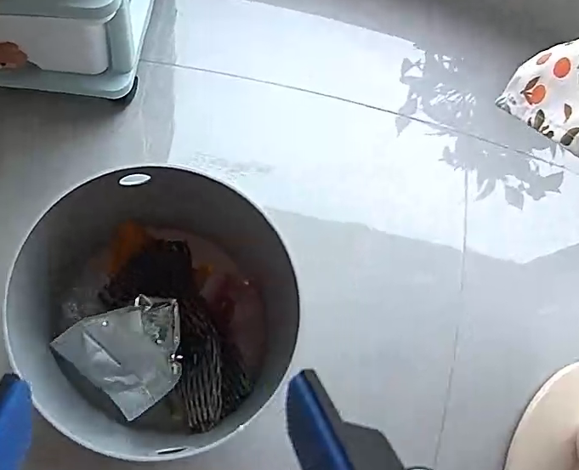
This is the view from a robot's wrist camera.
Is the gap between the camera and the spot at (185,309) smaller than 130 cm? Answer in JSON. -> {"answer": true}
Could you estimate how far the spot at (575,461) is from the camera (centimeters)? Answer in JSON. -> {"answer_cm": 68.1}
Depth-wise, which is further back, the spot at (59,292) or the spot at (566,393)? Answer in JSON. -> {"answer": "spot at (566,393)"}
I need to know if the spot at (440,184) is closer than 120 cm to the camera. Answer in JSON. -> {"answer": true}
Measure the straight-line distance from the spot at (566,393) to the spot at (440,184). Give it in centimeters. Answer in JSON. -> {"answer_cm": 37.9}
